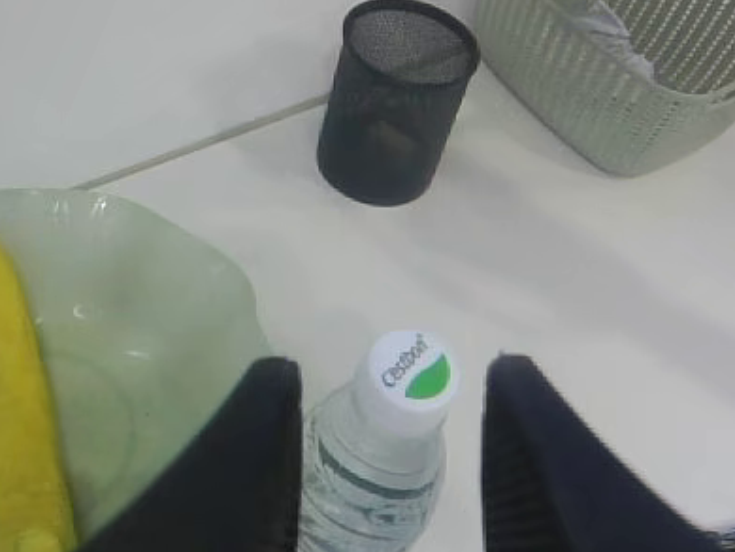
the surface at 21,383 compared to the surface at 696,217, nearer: surface at 21,383
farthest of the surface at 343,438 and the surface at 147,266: surface at 147,266
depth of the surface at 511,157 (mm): 645
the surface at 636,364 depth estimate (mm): 553
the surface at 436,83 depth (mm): 511
